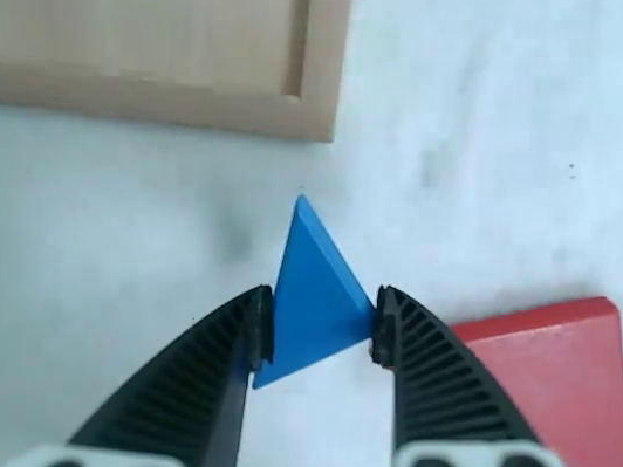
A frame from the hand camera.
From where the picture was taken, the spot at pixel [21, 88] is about 14.0 cm away.
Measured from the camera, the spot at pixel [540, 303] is 15.9 cm away.
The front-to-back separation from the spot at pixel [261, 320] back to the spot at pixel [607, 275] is 3.7 cm.
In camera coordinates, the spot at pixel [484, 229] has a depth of 15.1 cm.
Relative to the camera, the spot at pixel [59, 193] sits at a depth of 15.1 cm.
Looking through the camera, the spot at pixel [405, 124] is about 14.2 cm away.
